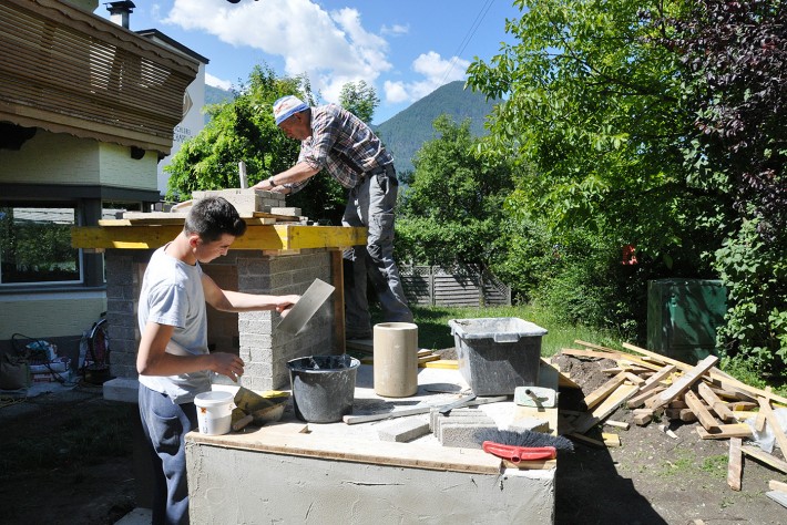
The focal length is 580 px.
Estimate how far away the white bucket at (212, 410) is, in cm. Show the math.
Opposite edges: (215, 390), (215, 435)
Physical size ≈ 25.7 cm
Size in the image = 435 - 390 = 45 px
Distance from the camera = focal length · physical size / size in the image = 580 · 25.7 / 45 = 331.2 cm
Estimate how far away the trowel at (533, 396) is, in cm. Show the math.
Opposite edges: (513, 394), (557, 399)
Physical size ≈ 29.4 cm
Size in the image = √((557 - 513)² + (399 - 394)²) = 44 px
Distance from the camera = focal length · physical size / size in the image = 580 · 29.4 / 44 = 387.5 cm
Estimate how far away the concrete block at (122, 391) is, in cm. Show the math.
Opposite edges: (102, 390), (138, 390)
Physical size ≈ 30.9 cm
Size in the image = 138 - 102 = 36 px
Distance from the camera = focal length · physical size / size in the image = 580 · 30.9 / 36 = 497.8 cm
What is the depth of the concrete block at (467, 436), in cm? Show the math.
Opposite edges: (440, 427), (496, 429)
Physical size ≈ 32.4 cm
Size in the image = √((496 - 440)² + (429 - 427)²) = 56 px
Distance from the camera = focal length · physical size / size in the image = 580 · 32.4 / 56 = 335.6 cm
